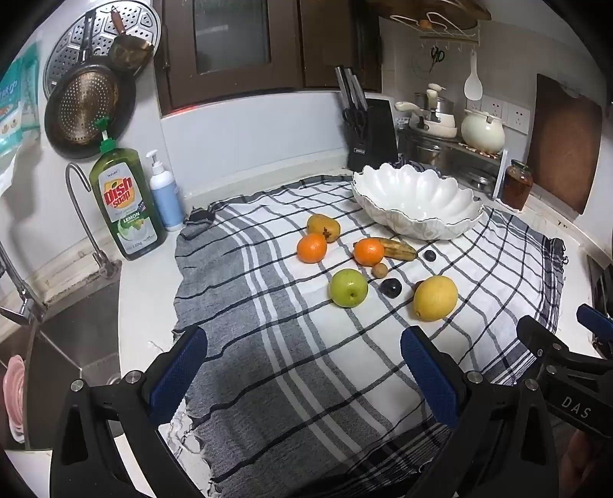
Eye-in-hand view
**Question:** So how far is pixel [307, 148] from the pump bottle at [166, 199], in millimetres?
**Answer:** It's about 414 millimetres.

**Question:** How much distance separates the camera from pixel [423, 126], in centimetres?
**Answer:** 60.8 centimetres from the camera.

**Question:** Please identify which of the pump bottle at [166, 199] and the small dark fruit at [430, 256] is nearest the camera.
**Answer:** The small dark fruit is the nearer one.

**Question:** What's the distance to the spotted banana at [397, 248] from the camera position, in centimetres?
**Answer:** It's about 34.8 centimetres away.

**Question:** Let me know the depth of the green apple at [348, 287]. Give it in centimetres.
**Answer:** About 27.4 centimetres from the camera.

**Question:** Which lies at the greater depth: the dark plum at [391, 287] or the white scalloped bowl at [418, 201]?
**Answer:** That's the white scalloped bowl.

